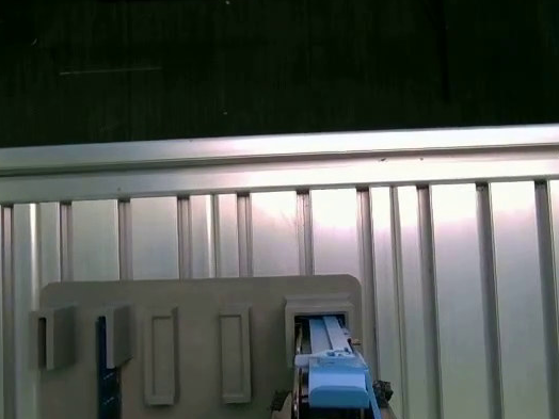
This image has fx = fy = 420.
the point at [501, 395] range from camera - 26.0 centimeters
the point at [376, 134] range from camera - 28.0 centimeters
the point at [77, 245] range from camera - 28.3 centimeters
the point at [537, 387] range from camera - 26.1 centimeters
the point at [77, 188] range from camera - 28.7 centimeters
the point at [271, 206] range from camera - 28.0 centimeters
